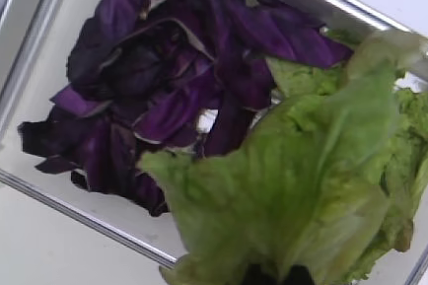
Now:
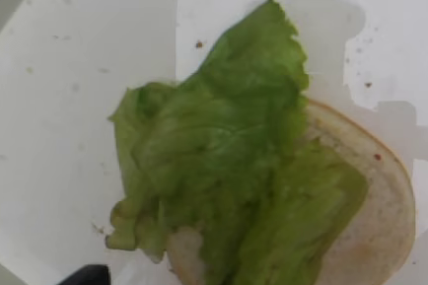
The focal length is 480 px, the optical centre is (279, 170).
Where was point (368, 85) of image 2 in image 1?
out of view
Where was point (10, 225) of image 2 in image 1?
out of view
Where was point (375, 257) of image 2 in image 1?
out of view
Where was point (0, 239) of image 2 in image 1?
out of view
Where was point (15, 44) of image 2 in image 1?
out of view
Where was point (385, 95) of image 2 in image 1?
out of view
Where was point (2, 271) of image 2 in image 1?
out of view
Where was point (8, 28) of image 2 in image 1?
out of view
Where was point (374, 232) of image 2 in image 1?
out of view
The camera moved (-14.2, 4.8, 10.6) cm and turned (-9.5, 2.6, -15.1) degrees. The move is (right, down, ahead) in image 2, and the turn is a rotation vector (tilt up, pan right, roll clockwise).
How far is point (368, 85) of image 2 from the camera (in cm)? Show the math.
In image 1: out of view, so can't triangulate
Depth ~ 16.6 cm
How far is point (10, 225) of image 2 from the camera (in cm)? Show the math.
In image 1: out of view, so can't triangulate
Depth ~ 19.0 cm
